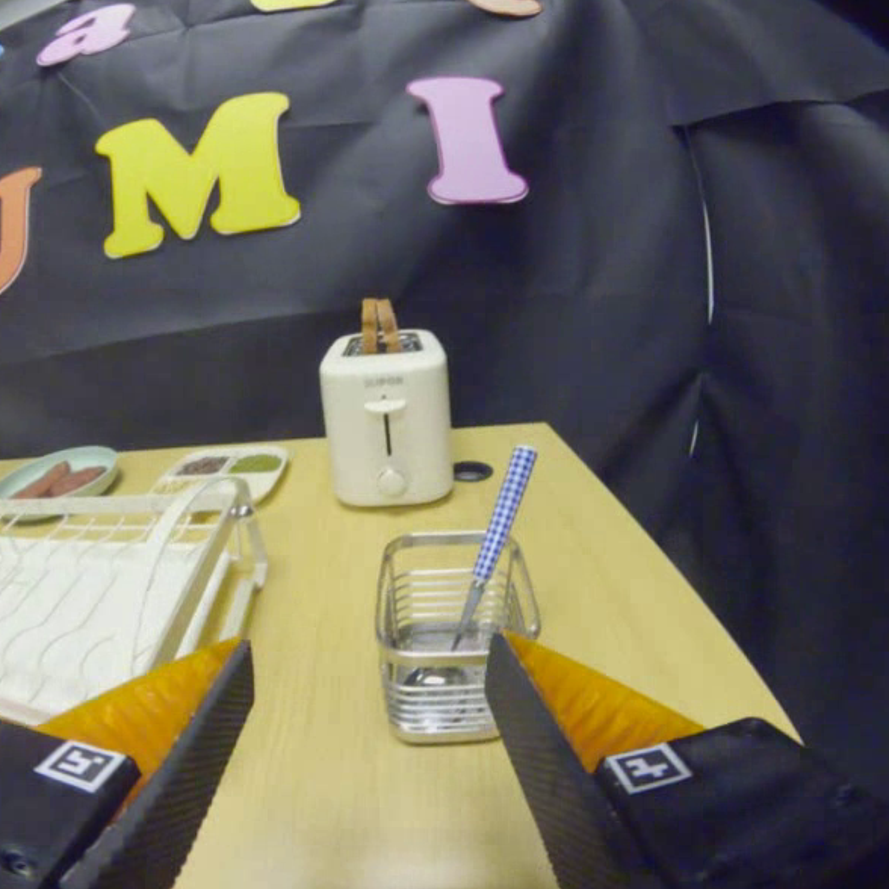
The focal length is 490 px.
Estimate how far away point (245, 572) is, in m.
0.38
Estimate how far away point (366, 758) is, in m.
0.21
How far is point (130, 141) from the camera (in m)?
0.53
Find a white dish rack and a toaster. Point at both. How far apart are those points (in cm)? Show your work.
White dish rack: at (24, 599), depth ≈ 32.3 cm
Toaster: at (387, 398), depth ≈ 41.8 cm
Difference across the image ≈ 37.4 cm
Depth difference = 41.8 - 32.3 = 9.5 cm
Straight-line distance = √(difference across the image² + depth difference²) = √(37.4² + 9.5²) = 38.6 cm
